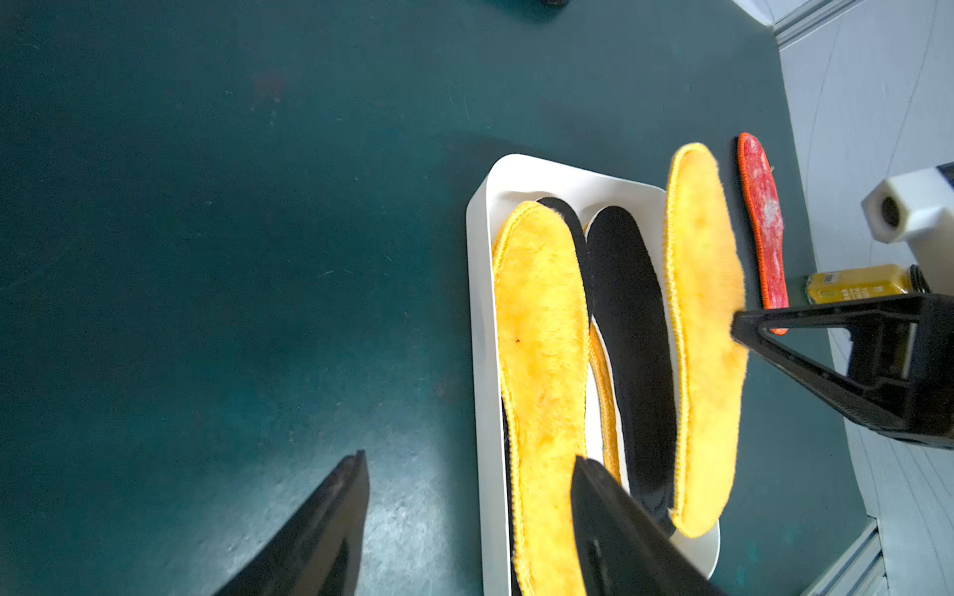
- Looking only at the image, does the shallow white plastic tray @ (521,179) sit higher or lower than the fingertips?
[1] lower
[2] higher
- 2
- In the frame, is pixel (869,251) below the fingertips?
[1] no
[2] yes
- 1
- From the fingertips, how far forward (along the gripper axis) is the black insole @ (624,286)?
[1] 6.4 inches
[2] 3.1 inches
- 1
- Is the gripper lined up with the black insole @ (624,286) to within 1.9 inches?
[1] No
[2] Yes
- 1
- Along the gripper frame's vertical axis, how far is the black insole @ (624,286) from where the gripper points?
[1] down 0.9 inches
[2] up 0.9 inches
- 1
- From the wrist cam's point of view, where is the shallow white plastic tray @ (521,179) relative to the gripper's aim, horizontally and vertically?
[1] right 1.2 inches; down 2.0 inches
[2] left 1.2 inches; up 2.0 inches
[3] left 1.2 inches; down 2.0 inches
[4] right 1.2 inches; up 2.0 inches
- 4
